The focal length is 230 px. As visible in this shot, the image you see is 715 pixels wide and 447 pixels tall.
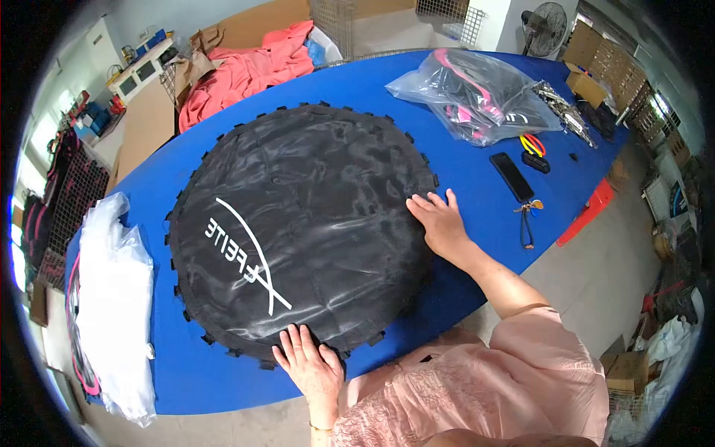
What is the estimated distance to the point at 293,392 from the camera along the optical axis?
346 mm

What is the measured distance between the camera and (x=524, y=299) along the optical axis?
330 millimetres

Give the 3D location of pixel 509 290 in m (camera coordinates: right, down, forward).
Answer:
(0.260, 0.124, 0.342)

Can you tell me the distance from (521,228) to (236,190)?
2.524 feet

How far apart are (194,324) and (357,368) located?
38.7 cm

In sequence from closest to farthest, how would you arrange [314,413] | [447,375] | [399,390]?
[447,375] → [399,390] → [314,413]

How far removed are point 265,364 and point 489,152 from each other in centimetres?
80.0

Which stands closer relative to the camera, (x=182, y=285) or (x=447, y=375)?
(x=447, y=375)

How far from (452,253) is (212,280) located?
532mm

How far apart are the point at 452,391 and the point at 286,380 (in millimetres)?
327

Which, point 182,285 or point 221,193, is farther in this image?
point 221,193

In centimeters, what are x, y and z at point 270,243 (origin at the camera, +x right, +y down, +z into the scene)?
(-21.8, 4.9, 49.2)

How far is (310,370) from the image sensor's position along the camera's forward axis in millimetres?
336

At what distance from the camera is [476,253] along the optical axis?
0.398 metres

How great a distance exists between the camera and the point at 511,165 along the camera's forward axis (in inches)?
22.94

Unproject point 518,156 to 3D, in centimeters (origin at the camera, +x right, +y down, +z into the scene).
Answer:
(49.2, -21.0, 60.1)

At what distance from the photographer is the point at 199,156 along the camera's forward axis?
598 mm

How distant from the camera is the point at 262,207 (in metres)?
0.531

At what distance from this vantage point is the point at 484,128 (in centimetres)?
55.2

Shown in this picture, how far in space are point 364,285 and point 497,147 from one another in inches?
22.87

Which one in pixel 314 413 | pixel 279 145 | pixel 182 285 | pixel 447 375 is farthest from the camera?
pixel 279 145

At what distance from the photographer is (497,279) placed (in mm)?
359

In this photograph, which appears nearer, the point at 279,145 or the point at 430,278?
the point at 430,278
